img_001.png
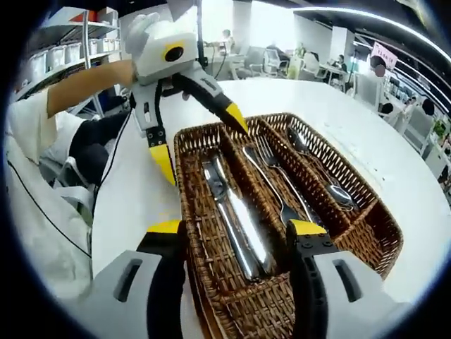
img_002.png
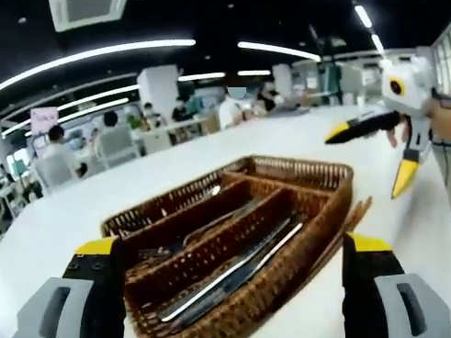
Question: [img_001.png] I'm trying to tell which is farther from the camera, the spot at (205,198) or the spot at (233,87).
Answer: The spot at (233,87)

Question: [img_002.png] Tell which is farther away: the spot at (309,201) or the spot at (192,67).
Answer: The spot at (192,67)

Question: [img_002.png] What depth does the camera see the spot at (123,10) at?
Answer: About 59.0 inches

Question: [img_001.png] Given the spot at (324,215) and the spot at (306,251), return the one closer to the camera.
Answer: The spot at (306,251)

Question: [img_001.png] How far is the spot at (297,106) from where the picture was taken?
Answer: About 18.6 inches

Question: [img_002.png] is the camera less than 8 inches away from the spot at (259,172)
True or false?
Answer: False

